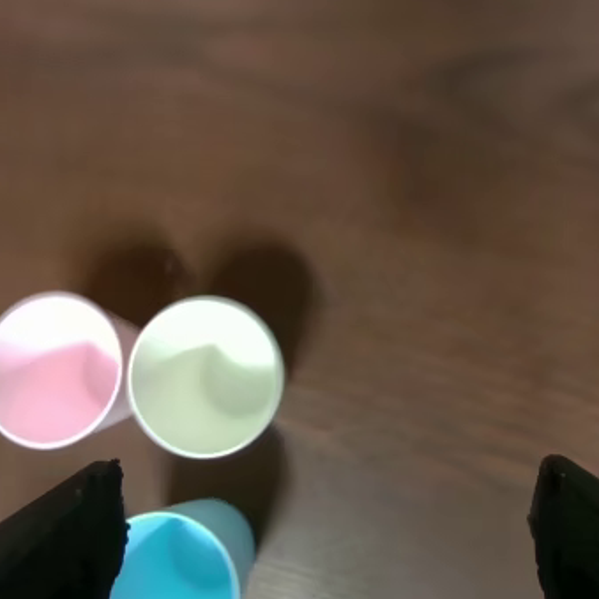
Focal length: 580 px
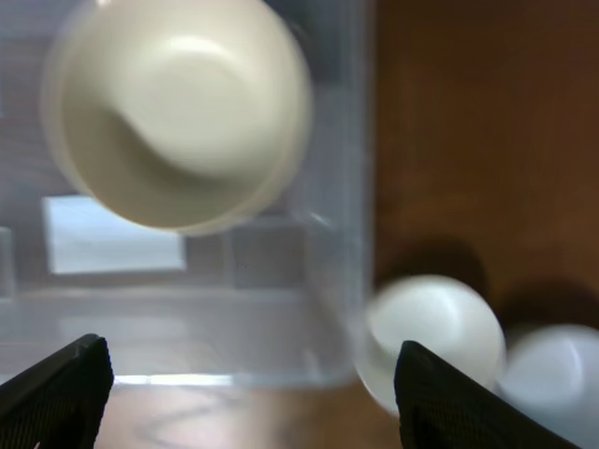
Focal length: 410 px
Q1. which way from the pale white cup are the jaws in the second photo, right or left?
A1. left

